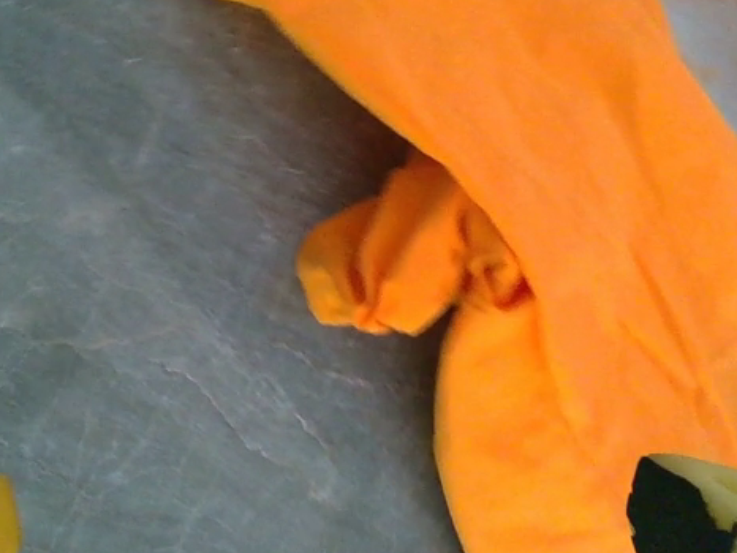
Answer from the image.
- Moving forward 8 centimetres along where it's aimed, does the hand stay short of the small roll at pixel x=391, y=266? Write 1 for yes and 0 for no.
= 1
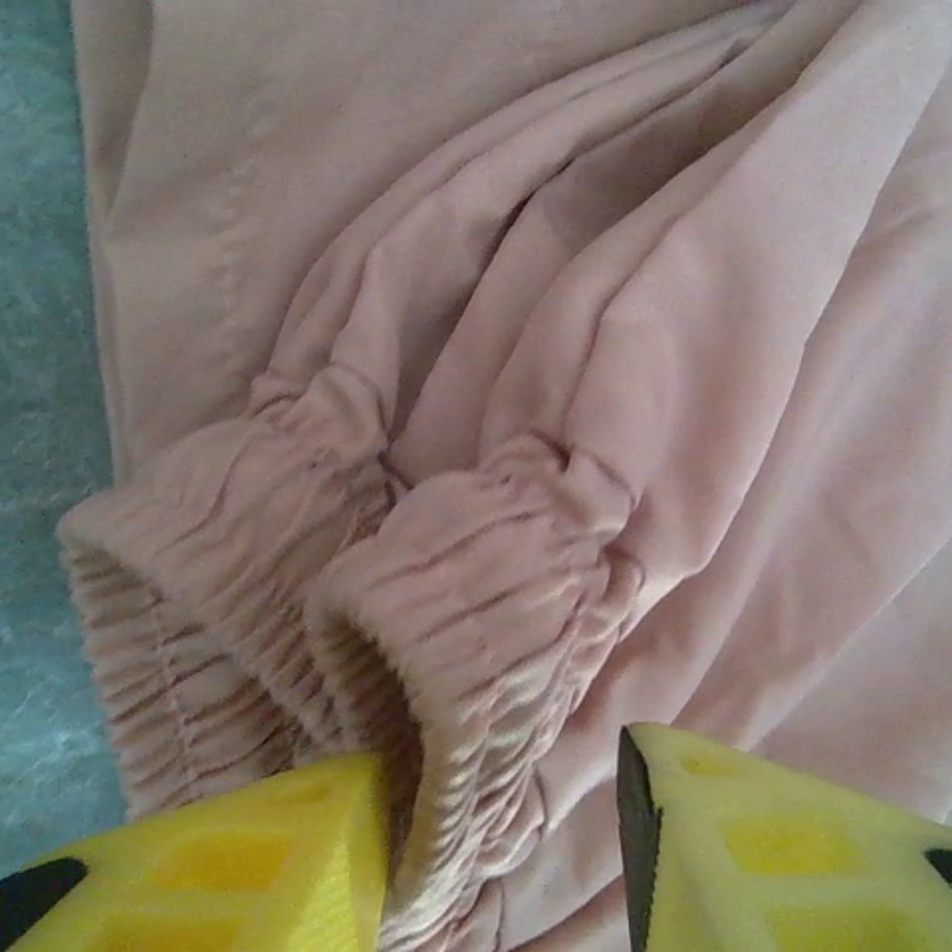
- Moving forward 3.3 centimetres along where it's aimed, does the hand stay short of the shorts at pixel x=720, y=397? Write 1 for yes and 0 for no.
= 1
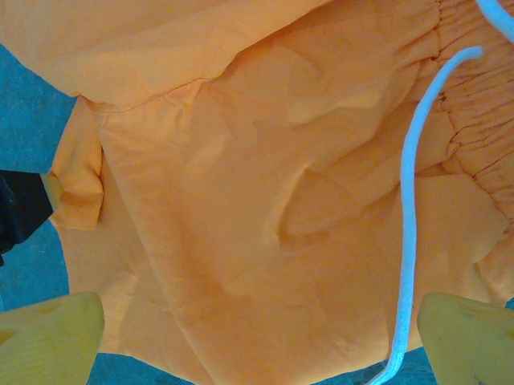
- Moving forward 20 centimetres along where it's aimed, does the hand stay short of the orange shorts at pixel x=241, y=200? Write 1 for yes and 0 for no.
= 0
